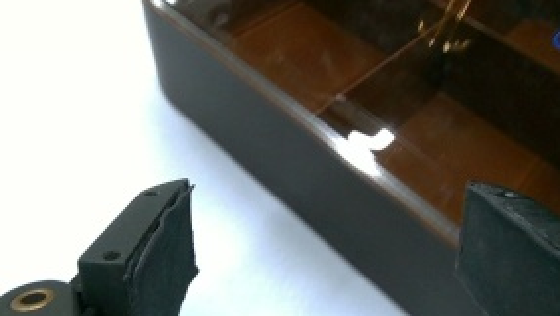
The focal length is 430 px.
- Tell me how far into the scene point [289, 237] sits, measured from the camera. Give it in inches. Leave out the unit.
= 7.9
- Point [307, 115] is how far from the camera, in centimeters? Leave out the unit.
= 16.4
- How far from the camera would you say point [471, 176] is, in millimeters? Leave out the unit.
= 229
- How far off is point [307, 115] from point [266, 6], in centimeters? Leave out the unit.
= 16.0
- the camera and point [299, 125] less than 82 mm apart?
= no
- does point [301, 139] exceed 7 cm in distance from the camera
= yes
